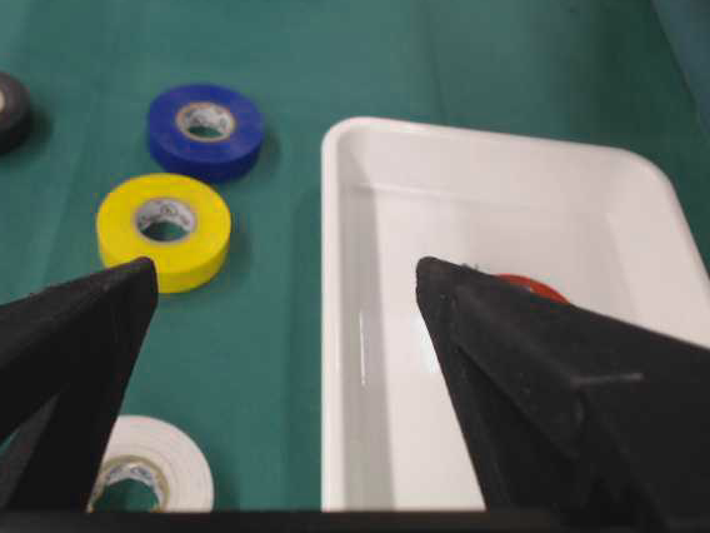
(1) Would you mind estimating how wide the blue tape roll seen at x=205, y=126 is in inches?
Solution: I'd say 2.7 in.
